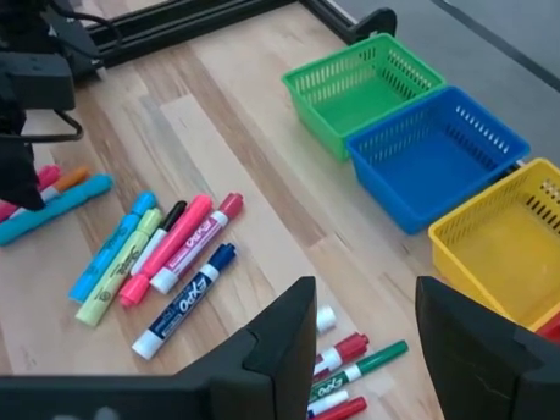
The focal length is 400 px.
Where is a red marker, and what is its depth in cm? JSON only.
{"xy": [136, 287], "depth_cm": 35.2}
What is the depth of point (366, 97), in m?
0.50
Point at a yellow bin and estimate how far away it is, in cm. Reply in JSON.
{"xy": [528, 242], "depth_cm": 39.6}
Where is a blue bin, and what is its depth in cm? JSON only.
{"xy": [437, 152], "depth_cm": 45.4}
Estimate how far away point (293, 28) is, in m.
0.58
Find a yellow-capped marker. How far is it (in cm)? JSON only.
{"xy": [92, 310], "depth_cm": 34.0}
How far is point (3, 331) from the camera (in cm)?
34.3
